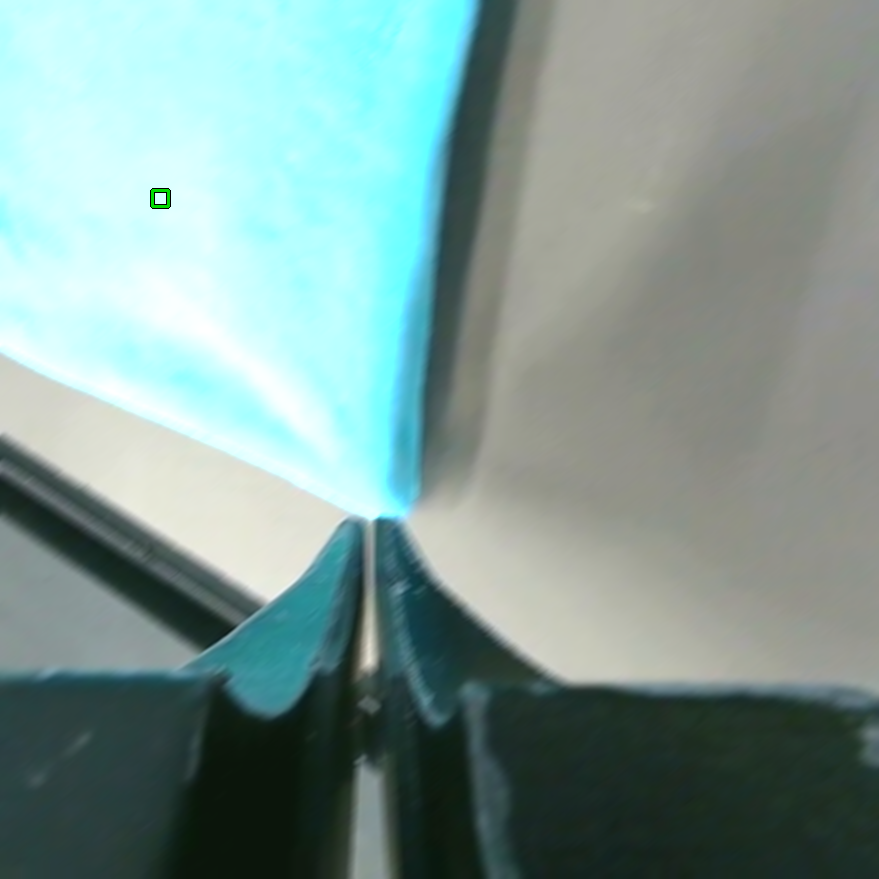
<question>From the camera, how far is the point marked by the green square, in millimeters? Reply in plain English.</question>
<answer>161 mm, roughly.</answer>
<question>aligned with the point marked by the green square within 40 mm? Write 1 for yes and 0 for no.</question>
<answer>0</answer>
